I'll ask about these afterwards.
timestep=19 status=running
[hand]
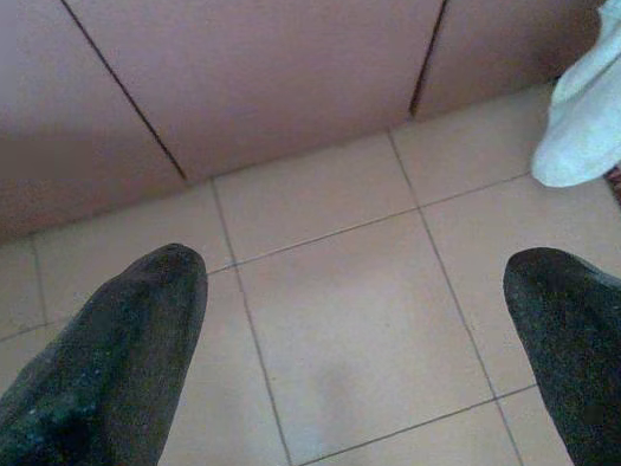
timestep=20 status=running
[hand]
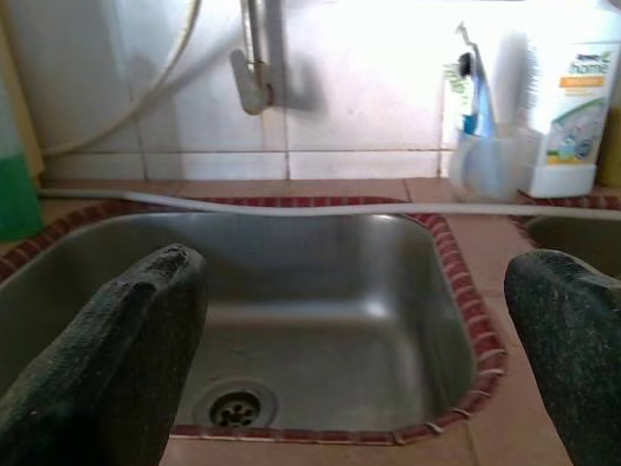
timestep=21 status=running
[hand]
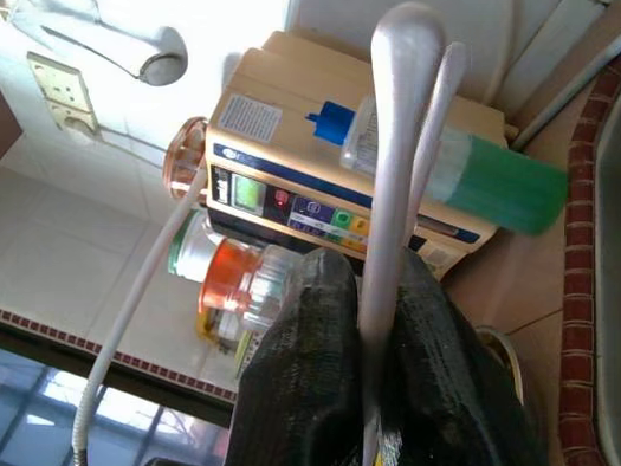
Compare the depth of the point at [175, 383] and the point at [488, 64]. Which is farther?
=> The point at [175, 383]
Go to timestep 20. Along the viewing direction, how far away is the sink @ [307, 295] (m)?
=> About 0.568m
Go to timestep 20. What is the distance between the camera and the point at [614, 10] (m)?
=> About 0.433m
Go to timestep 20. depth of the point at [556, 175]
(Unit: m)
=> About 0.491m
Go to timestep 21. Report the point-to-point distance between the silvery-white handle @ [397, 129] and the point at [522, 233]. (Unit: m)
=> About 0.369m
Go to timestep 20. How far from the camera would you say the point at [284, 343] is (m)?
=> About 0.548m
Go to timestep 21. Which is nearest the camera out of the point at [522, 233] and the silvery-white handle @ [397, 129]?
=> The silvery-white handle @ [397, 129]
